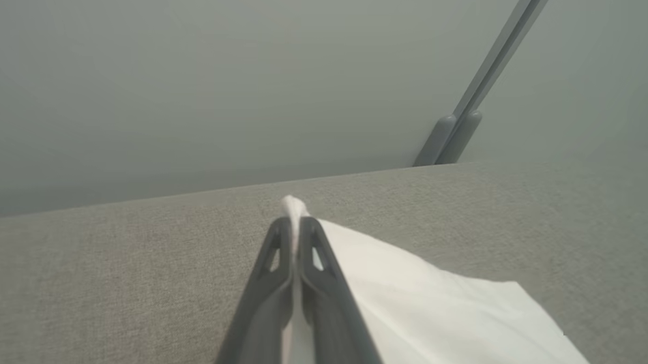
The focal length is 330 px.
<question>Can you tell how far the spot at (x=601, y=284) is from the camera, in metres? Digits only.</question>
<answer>0.249</answer>
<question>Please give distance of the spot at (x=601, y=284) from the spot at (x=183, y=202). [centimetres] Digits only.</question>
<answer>30.7</answer>
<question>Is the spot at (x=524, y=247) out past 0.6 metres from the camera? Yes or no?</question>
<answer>no</answer>
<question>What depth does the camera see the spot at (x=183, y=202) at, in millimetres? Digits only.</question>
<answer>219</answer>
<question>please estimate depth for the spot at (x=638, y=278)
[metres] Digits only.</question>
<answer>0.269</answer>
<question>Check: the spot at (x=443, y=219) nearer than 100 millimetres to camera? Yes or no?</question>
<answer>no</answer>
